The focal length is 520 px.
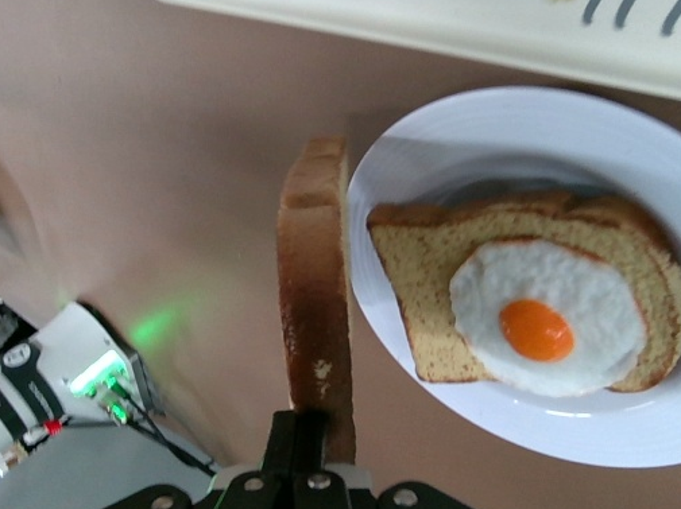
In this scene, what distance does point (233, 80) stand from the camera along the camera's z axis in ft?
1.154

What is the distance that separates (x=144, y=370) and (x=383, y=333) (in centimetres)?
60.9

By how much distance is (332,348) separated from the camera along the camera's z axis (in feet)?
0.486

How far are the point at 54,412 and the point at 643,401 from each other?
2.525 feet

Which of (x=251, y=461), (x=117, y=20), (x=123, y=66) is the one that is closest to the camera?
(x=117, y=20)

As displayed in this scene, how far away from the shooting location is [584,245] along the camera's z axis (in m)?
0.222

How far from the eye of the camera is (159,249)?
21.99 inches

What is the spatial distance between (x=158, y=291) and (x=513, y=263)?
48.8 cm

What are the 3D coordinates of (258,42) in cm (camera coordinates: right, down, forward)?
(-5.1, -13.2, 32.0)

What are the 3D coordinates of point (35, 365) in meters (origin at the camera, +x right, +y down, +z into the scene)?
(-0.436, 0.159, 0.737)

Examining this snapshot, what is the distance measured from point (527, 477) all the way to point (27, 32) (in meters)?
0.583

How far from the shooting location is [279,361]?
532mm

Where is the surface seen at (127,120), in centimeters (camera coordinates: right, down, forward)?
(-19.0, -11.9, 45.9)

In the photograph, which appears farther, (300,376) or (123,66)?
(123,66)

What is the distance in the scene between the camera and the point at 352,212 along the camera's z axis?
0.978 ft

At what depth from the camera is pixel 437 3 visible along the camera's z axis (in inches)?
9.44

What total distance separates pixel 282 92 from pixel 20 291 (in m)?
0.977

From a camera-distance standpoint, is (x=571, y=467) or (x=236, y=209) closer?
(x=571, y=467)

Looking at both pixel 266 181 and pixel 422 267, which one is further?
pixel 266 181

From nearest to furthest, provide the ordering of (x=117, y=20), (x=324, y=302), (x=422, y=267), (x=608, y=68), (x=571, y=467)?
(x=324, y=302)
(x=608, y=68)
(x=422, y=267)
(x=571, y=467)
(x=117, y=20)

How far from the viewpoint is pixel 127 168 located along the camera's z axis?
0.506 m

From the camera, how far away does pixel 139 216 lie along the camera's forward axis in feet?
1.790

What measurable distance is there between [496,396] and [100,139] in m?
0.431
